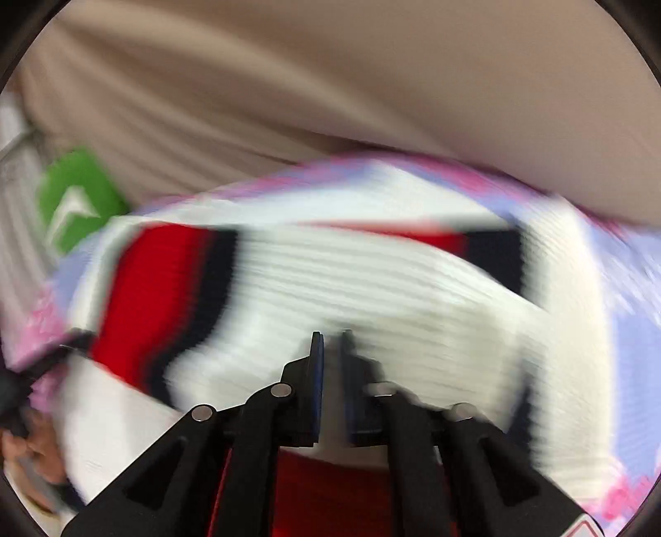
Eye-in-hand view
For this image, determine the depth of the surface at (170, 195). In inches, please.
15.1in
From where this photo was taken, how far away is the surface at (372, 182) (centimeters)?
22.1cm
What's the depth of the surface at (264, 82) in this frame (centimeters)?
20.2cm
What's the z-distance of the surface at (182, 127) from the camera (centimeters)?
27.0cm
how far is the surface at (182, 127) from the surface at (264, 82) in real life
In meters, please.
0.155m
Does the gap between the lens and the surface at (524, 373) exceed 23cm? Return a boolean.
false
